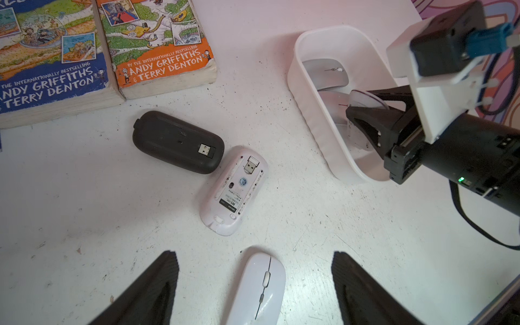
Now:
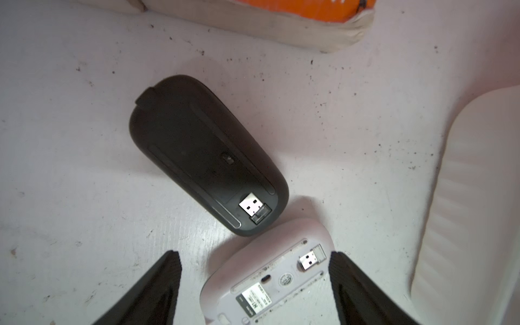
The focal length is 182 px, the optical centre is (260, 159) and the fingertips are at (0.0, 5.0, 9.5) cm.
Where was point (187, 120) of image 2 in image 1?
[158, 124]
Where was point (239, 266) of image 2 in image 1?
[213, 186]
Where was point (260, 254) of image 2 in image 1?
[221, 175]
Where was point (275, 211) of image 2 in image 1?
[218, 149]
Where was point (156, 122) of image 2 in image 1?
[144, 130]
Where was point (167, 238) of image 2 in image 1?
[170, 202]
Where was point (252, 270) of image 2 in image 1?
[221, 183]
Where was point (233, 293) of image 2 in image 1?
[216, 199]
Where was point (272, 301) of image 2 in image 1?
[242, 197]
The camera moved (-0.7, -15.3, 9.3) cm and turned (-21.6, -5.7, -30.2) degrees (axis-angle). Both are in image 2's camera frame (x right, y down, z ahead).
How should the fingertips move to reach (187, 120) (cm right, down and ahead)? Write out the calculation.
In image 1: (158, 124)
Lens distortion: small
Without the rotation = (158, 124) rotated by (21.6, 5.7, 30.2) degrees = (217, -4)
Shift in y = -4 − 120 = -124 px
Pixels from centre = -4 − 159 = -163 px
Depth = (focal length × move down − pixels from centre × move ahead) / shift = (182 × (-15.3) − (-163) × 9.3) / (-124) = (-2784.6 − (-1515.9)) / (-124) = -1268.7 / (-124) = 10.2 cm
Right of the camera ≈ -4.1 cm
Down from the camera ≈ -2.0 cm
Offset = (right, down, depth) − fingertips = (-4.1, -2.0, 10.2) − (0.0, 5.0, 9.5) = (-4.1, -7.0, 0.7) cm
Would the fingertips close on that exact spot? no
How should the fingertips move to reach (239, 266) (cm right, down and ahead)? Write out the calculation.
In image 1: (213, 186)
Lens distortion: small
Without the rotation = (213, 186) rotated by (21.6, 5.7, 30.2) degrees = (241, 96)
Shift in y = 96 − 266 = -170 px
Pixels from centre = 96 − 159 = -63 px
Depth = (focal length × move down − pixels from centre × move ahead) / shift = (182 × (-15.3) − (-63) × 9.3) / (-170) = (-2784.6 − (-585.9)) / (-170) = -2198.7 / (-170) = 12.9 cm
Right of the camera ≈ -1.5 cm
Down from the camera ≈ 7.1 cm
Offset = (right, down, depth) − fingertips = (-1.5, 7.1, 12.9) − (0.0, 5.0, 9.5) = (-1.5, 2.1, 3.4) cm
Would the fingertips close on that exact spot? no
